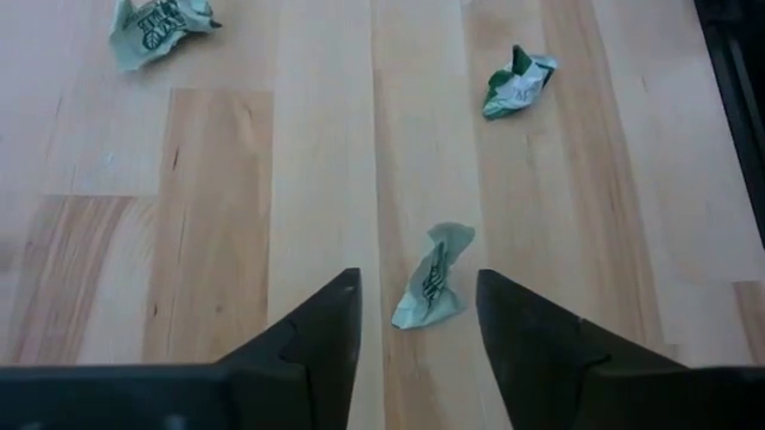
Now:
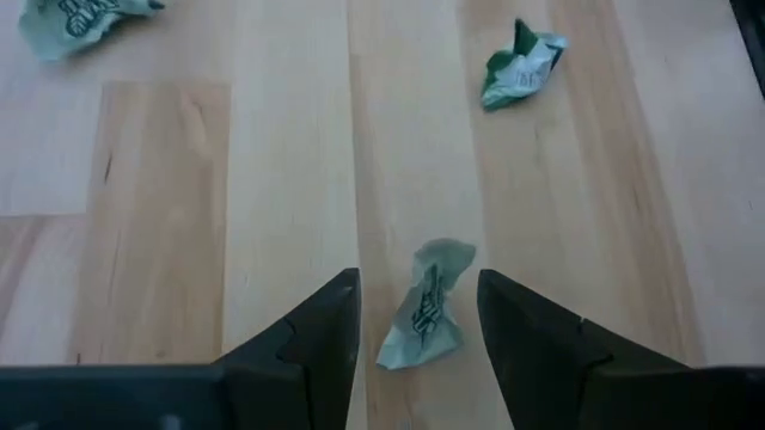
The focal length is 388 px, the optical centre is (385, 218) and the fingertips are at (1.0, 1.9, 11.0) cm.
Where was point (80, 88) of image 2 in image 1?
[153, 94]
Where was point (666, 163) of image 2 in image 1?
[639, 168]
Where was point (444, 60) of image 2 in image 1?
[452, 75]
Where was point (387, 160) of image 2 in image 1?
[403, 159]
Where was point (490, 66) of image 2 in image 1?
[491, 83]
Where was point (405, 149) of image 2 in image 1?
[418, 150]
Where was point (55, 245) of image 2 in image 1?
[135, 220]
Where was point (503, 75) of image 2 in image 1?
[502, 91]
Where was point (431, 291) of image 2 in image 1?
[438, 264]
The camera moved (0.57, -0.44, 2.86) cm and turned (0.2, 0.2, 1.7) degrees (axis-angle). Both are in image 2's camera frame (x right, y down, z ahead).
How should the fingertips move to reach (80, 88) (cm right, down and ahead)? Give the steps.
In image 1: (153, 94)
Lens distortion: small
With the camera's turn undone = (153, 94) rotated by (-0.2, -0.2, -1.7) degrees = (148, 102)
Shift in x = 148 - 80 = 68 px
Pixels from centre = 148 - 385 = -237 px
Depth = (focal length · move right - pixels from centre · move ahead) / shift = (388 · 0.57 - (-237) · 2.86) / 68 = (221.16 - (-677.82)) / 68 = 898.98 / 68 = 13.2 cm
Right of the camera = (x - centre x) · depth / focal length = (80 - 385) · 13.2 / 388 = -10.4 cm
Down from the camera = (y - centre y) · depth / focal length = (88 - 218) · 13.2 / 388 = -4.4 cm
Offset = (right, down, depth) - fingertips = (-10.4, -4.4, 13.2) - (1.0, 1.9, 11.0) = (-11.4, -6.3, 2.2) cm
Between the fingers? no
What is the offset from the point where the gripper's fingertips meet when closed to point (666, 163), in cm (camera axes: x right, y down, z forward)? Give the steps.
In image 1: (639, 168)
Lens distortion: small
With the camera's turn undone = (639, 168) rotated by (-0.2, -0.2, -1.7) degrees = (635, 162)
Shift in x = 635 - 666 = -31 px
Pixels from centre = 635 - 385 = 250 px
Depth = (focal length · move right - pixels from centre · move ahead) / shift = (388 · 0.57 - 250 · 2.86) / (-31) = (221.16 - 715) / (-31) = -493.84 / (-31) = 15.9 cm
Right of the camera = (x - centre x) · depth / focal length = (666 - 385) · 15.9 / 388 = 11.5 cm
Down from the camera = (y - centre y) · depth / focal length = (163 - 218) · 15.9 / 388 = -2.3 cm
Offset = (right, down, depth) - fingertips = (11.5, -2.3, 15.9) - (1.0, 1.9, 11.0) = (10.5, -4.2, 4.9) cm
Between the fingers? no
